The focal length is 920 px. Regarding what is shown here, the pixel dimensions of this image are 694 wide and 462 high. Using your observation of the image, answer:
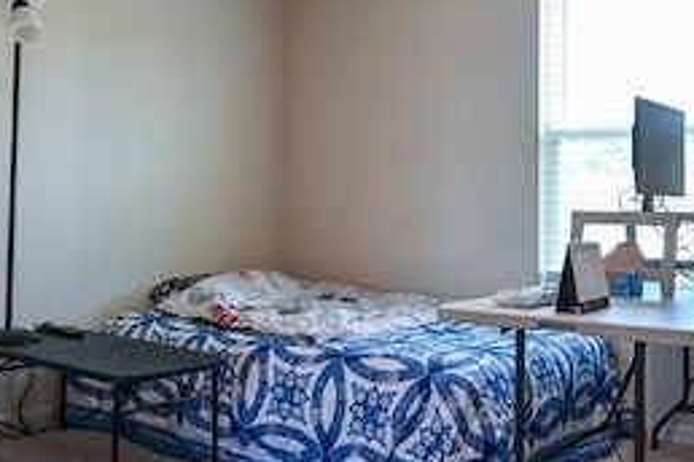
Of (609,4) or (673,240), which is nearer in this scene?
(673,240)

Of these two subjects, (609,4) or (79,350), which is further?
(609,4)

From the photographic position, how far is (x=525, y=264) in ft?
14.5

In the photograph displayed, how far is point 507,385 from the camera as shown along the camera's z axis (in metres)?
3.17

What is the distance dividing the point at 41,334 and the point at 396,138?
2.06 m

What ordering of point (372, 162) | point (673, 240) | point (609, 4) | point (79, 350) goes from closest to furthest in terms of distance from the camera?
point (673, 240)
point (79, 350)
point (609, 4)
point (372, 162)

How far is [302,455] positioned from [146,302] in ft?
5.08

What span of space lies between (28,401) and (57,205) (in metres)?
0.86

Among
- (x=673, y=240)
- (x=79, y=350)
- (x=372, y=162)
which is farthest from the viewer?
(x=372, y=162)

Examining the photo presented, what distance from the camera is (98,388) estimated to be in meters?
3.98

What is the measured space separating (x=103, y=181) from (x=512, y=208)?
195 centimetres

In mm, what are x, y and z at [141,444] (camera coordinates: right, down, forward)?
(-844, 866, 3820)

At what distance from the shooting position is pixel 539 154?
4363mm

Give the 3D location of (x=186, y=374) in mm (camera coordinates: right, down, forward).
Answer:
(-575, 509, 3328)

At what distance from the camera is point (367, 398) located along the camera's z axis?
10.3 feet

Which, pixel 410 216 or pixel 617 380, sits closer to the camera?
pixel 617 380

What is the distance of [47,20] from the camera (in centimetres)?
400

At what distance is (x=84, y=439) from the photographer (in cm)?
388

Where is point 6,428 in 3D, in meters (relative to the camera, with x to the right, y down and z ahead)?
(-1.44, 0.83, 3.93)

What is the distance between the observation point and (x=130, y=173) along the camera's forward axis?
4425 millimetres

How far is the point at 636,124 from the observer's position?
3.04 metres

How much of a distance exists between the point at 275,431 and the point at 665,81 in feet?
7.38

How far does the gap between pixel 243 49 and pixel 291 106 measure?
0.46 meters
